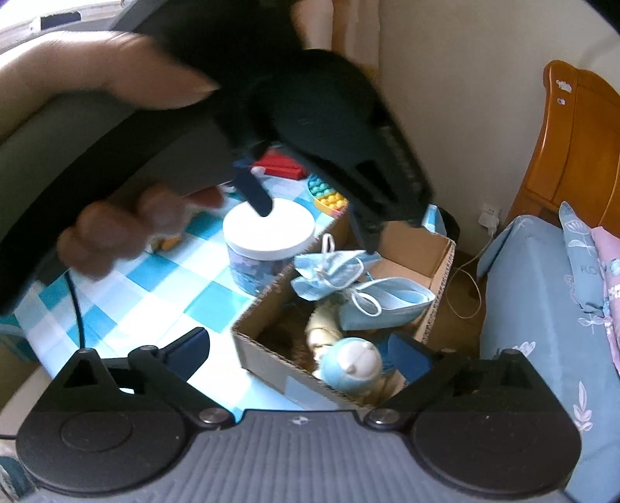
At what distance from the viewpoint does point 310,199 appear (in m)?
0.483

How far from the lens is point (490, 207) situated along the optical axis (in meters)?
1.029

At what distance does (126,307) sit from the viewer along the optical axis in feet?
0.977

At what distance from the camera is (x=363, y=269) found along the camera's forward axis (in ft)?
0.838

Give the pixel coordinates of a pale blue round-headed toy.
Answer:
(355,366)

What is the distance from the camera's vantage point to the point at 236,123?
9.8 centimetres

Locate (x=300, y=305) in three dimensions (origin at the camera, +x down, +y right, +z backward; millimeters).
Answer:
(42, 0, -302)

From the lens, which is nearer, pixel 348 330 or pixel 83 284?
pixel 348 330

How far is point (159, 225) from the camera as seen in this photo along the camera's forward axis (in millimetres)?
95

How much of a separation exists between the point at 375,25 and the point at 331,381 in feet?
3.565

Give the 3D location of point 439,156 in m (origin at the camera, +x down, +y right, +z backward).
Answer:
(-0.447, 0.566, -1.023)

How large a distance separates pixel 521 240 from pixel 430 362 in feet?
3.052

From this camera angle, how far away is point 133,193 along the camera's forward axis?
0.277ft

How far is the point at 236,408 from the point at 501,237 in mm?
1064

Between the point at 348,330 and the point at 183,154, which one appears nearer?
the point at 183,154

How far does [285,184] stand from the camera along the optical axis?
1.722ft

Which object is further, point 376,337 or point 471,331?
point 471,331

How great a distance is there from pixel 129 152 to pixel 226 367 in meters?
0.226
